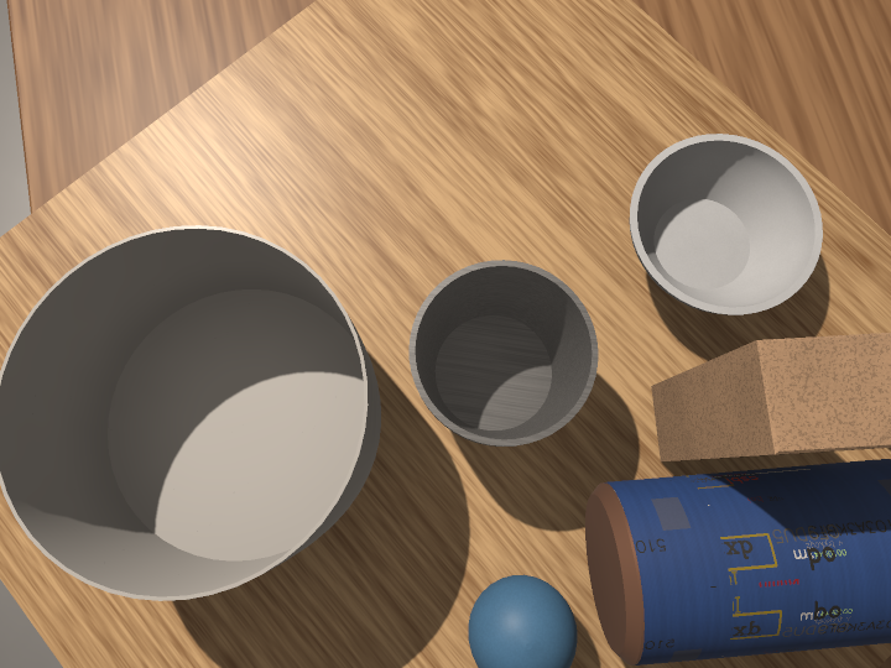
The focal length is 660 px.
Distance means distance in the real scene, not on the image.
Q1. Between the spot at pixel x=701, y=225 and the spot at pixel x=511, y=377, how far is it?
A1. 0.117 m

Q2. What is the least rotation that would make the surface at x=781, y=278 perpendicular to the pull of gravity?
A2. 64°

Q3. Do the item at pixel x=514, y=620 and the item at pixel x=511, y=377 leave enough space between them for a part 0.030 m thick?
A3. yes

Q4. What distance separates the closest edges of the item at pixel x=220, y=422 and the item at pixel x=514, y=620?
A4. 0.063 m

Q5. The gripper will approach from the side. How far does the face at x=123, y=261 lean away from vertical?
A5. 0°

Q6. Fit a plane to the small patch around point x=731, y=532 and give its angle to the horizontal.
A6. 24°

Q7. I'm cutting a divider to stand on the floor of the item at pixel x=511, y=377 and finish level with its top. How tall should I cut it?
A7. 0.053 m

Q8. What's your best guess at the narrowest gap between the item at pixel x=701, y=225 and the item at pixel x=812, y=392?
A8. 0.024 m

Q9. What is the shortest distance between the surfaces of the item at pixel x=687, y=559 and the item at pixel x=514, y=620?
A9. 0.011 m

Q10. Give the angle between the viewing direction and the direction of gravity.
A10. 12°

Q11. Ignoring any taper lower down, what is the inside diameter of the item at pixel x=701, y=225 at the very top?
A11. 0.077 m

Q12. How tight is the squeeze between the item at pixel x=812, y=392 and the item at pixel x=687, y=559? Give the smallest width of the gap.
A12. 0.005 m

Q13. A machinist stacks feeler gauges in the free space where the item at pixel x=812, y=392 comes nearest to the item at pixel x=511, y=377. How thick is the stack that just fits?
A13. 0.037 m

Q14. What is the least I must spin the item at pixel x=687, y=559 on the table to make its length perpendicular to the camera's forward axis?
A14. 5°

